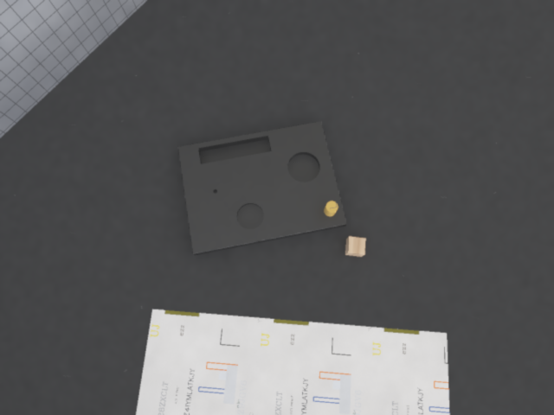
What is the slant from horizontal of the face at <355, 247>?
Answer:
0 deg
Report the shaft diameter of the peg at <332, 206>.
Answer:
12 millimetres
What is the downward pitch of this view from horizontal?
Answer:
75 deg
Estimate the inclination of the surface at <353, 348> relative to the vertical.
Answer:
90 deg
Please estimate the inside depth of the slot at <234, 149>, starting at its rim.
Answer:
9 millimetres
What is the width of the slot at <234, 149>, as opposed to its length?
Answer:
19 millimetres
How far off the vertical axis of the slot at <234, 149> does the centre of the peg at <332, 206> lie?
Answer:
124 millimetres
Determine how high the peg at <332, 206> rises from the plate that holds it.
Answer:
17 millimetres
